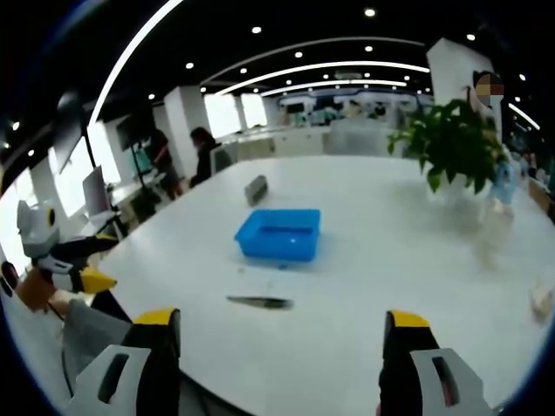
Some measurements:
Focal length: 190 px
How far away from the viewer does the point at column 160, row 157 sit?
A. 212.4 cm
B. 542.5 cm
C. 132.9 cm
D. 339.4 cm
A
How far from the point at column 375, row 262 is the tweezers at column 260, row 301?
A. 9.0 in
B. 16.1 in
A
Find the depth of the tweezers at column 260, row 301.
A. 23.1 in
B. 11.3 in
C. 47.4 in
B
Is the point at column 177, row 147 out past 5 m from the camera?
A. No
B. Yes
A
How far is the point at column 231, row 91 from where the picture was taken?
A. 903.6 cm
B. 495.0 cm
B
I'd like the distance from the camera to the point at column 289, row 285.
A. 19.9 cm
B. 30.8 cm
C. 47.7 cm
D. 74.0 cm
B
